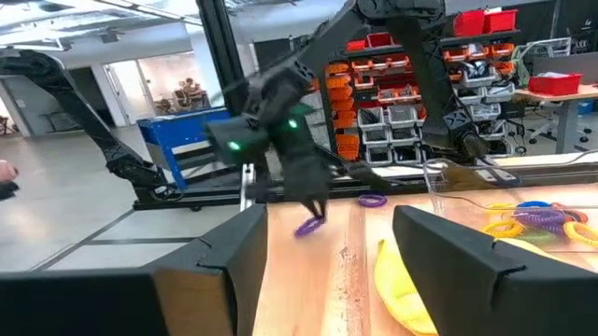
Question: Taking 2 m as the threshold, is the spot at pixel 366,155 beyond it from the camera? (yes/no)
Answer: no

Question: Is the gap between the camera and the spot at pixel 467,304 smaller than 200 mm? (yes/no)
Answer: yes

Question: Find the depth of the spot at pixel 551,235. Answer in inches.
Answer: 15.9 in or so.

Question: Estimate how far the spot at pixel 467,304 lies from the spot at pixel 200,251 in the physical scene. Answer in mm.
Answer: ~61 mm

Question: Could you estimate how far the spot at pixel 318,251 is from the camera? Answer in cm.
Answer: Approximately 45.9 cm.

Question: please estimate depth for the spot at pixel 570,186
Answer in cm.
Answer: 51.4 cm, roughly.

